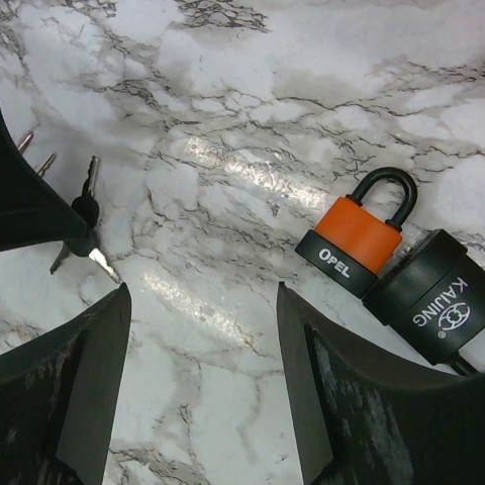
Turning the image 90 degrees counterclockwise, in which half would the black padlock seen at (439,298) land, top or bottom?
1: top
2: bottom
Answer: 1
If a crop mistakenly cut the black padlock seen at (439,298) out of the photo, which half was kept, left or right?
1: right
2: left
Answer: 2
To push the keys seen at (85,212) closer to the orange OPEL padlock seen at (358,237), which way in the camera image should the gripper shove it, right or left?
1: right
2: left
Answer: 1
If both were the same real size, which would look bigger in the photo: the black padlock seen at (439,298) or the keys seen at (85,212)?
1: the black padlock
2: the keys
Answer: 1
Would the keys seen at (85,212) need a longer hook than the black padlock seen at (439,298) to pull it in to the camera?
1: yes
2: no
Answer: 1
Cropping in from just one edge, from which edge, bottom or top, would the black padlock seen at (439,298) survive longer than the keys seen at (85,212)?
1: bottom
2: top
Answer: 2
